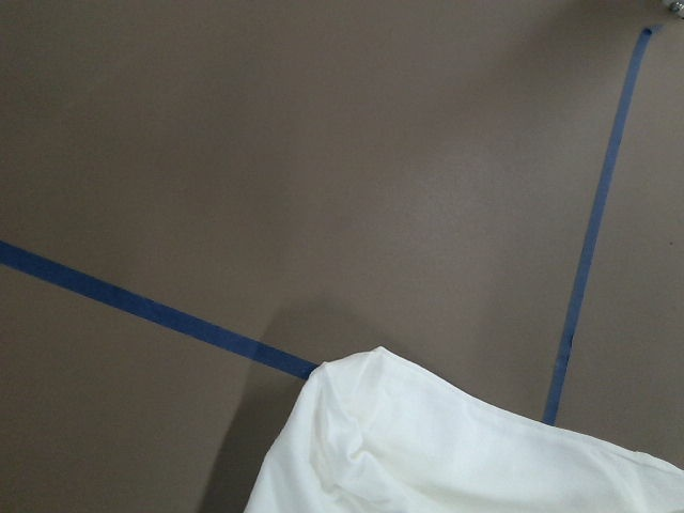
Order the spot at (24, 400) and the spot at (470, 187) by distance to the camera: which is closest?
spot at (24, 400)
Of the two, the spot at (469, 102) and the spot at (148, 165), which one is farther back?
spot at (469, 102)
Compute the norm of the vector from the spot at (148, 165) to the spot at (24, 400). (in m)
0.13
